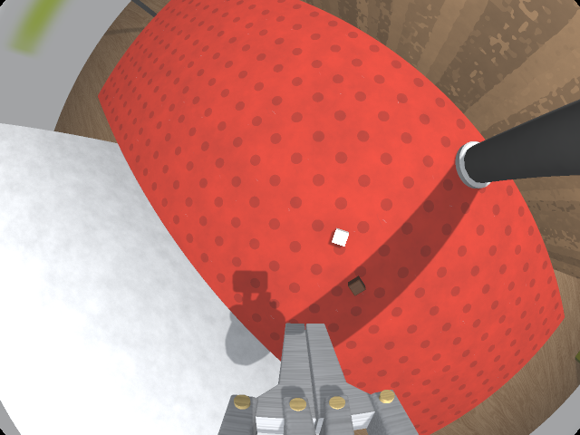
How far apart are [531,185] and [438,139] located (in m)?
0.416

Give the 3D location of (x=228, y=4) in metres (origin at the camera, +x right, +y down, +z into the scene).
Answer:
(-0.179, -0.621, 0.423)

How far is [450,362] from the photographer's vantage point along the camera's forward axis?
1.132ft

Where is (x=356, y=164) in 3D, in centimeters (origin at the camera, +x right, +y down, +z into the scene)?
(12.0, -9.5, 38.1)

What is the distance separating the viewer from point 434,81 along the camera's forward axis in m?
0.470

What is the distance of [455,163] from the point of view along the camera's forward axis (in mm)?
333

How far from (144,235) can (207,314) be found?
362mm

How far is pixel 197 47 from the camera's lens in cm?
45.2

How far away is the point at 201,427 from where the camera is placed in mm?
329

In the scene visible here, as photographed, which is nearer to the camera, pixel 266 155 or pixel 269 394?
pixel 269 394

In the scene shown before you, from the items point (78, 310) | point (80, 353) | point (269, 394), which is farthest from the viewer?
point (78, 310)

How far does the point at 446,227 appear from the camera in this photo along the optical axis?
34.5 centimetres

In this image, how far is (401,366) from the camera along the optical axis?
0.377 metres

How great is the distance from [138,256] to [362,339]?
0.683m

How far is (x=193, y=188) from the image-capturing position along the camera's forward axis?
0.468 meters

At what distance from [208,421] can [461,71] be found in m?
1.058

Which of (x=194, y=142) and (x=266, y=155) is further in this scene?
(x=194, y=142)
